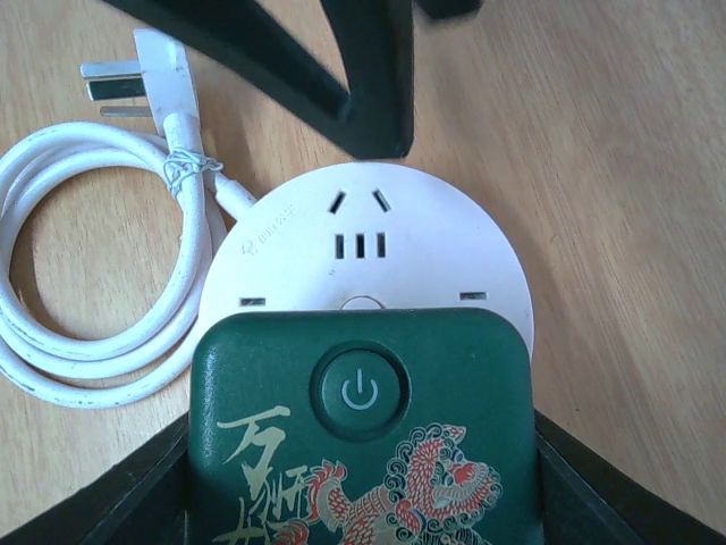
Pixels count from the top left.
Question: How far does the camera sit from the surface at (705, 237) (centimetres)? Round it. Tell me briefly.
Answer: The depth is 16 cm.

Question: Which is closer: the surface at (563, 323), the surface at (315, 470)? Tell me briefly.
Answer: The surface at (315, 470), it seems.

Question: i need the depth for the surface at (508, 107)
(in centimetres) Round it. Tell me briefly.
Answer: Roughly 17 cm.

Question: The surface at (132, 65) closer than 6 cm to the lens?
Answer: no

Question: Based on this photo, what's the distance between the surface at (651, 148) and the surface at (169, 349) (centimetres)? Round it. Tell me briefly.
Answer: Close to 19 cm.

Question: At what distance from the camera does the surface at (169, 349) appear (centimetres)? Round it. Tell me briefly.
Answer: I'd estimate 16 cm.

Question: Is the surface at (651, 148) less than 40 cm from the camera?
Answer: yes

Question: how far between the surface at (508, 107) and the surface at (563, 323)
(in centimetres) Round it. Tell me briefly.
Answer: They're about 8 cm apart.

